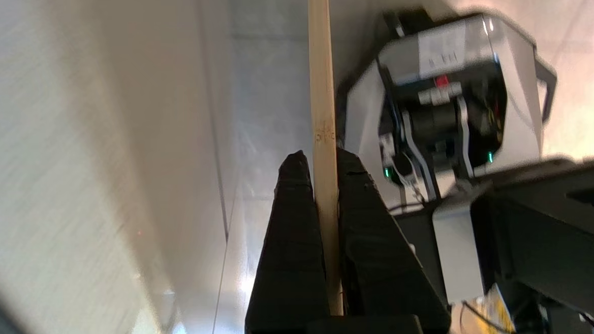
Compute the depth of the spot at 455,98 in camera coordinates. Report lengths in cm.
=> Approximately 84.2 cm
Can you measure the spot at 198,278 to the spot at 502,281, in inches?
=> Approximately 17.9 in
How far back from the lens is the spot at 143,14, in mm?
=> Approximately 328 mm
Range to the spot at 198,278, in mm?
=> Approximately 530 mm
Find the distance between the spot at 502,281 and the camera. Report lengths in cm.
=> Approximately 46.4 cm
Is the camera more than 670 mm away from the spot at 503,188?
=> No
